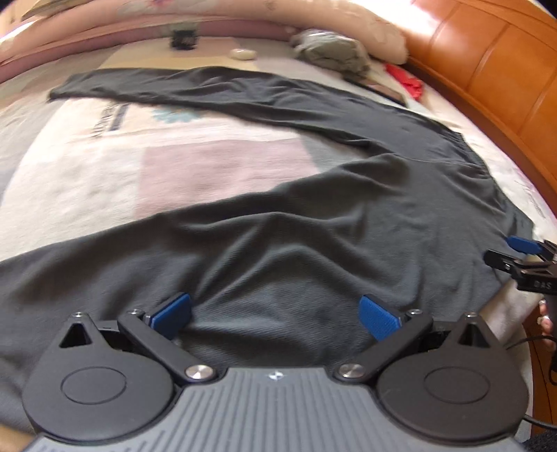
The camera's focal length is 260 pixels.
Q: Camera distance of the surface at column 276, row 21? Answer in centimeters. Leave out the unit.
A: 60.3
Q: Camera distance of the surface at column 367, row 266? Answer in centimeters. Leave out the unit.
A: 18.4
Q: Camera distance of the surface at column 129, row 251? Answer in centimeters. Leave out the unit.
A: 15.7
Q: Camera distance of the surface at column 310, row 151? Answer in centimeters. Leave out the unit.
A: 27.2
